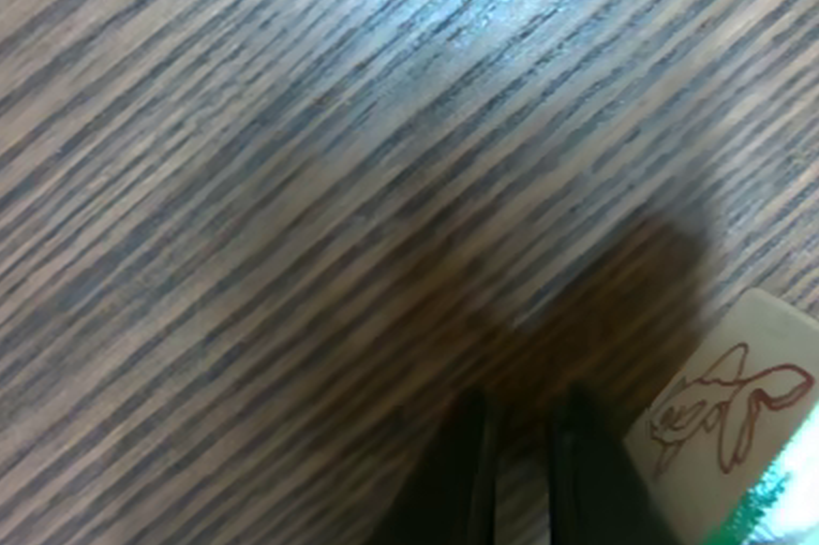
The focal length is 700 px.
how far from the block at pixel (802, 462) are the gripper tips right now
4.0 cm from the fingertips.
